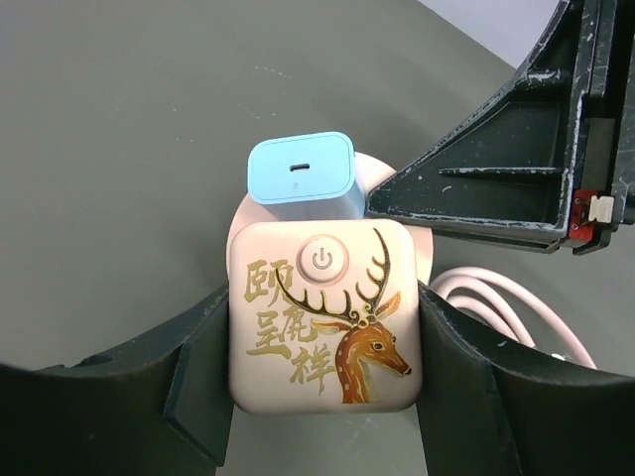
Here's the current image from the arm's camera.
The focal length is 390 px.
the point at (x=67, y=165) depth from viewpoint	22 cm
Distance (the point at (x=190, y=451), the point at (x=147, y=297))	13 cm
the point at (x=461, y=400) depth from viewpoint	9 cm
